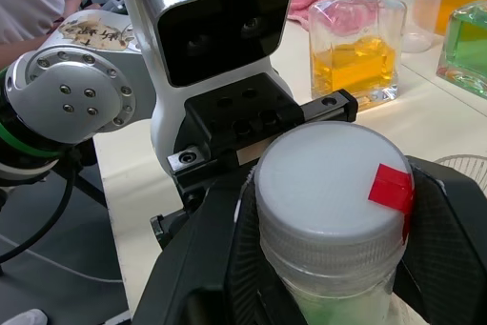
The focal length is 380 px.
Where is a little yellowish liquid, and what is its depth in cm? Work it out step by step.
Location: (360, 67)
Edges: (312, 71), (395, 69)
Apparent span = √((395 - 312)² + (71 - 69)²) = 83 px
Physical span ≈ 9.3 cm
Distance = focal length · physical span / apparent span = 380 · 9.3 / 83 = 42.6 cm
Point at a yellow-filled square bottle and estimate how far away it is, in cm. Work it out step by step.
Location: (355, 24)
Edges: (310, 34), (399, 44)
Apparent span = √((399 - 310)² + (44 - 34)²) = 90 px
Physical span ≈ 9.6 cm
Distance = focal length · physical span / apparent span = 380 · 9.6 / 90 = 40.5 cm
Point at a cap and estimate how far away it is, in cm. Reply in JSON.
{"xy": [333, 242], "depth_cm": 7.7}
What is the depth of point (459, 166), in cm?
24.4
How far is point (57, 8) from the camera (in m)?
0.89
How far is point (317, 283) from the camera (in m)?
0.09
